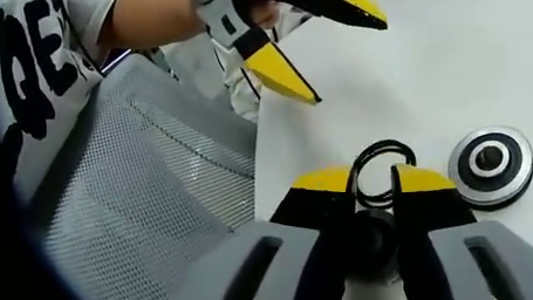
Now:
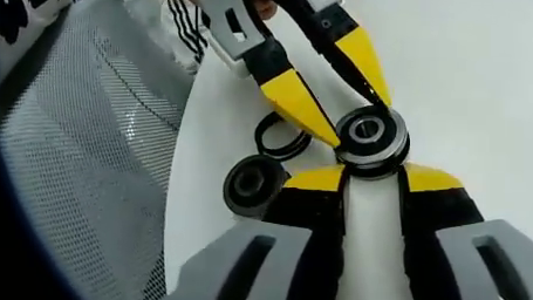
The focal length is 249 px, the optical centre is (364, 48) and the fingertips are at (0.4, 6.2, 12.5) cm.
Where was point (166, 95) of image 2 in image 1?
[231, 146]
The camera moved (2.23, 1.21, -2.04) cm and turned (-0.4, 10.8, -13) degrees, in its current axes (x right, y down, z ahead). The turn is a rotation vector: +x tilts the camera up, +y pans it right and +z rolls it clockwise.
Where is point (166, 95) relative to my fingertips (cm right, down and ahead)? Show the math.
In image 1: (231, 146)
Lens distortion: too large to triangulate
Estimated depth: about 21.8 cm
Right of the camera: about -22.9 cm
Down from the camera: about 5.4 cm
From the fingertips = (right, down, depth) - fingertips = (-22.9, 5.4, 21.8) - (0.4, 6.2, 12.5) = (-23.3, -0.8, 9.3) cm
Between the fingers? no
